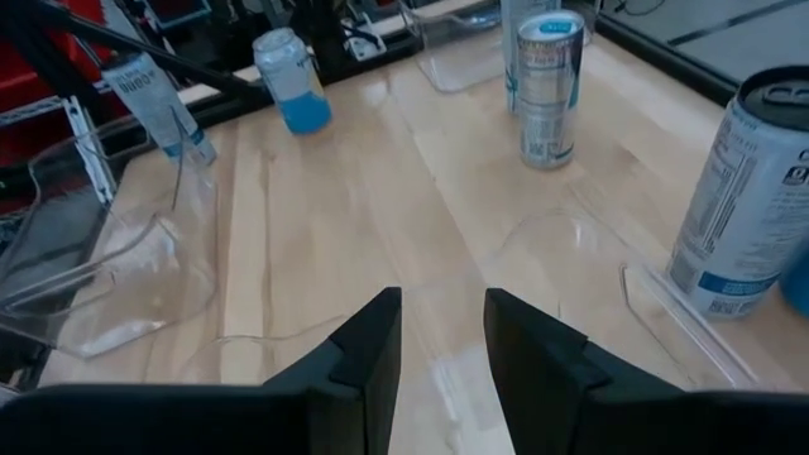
Find the gripper-frame vertical offset from the pointing axis to the can seen at (742, 190).
2 mm up.

Looking down from my wrist, is the can seen at (742, 190) off to my left?
A) No
B) Yes
A)

How far away does the can seen at (742, 190) sit from the point where this was shot?
A) 206 mm
B) 343 mm
A)

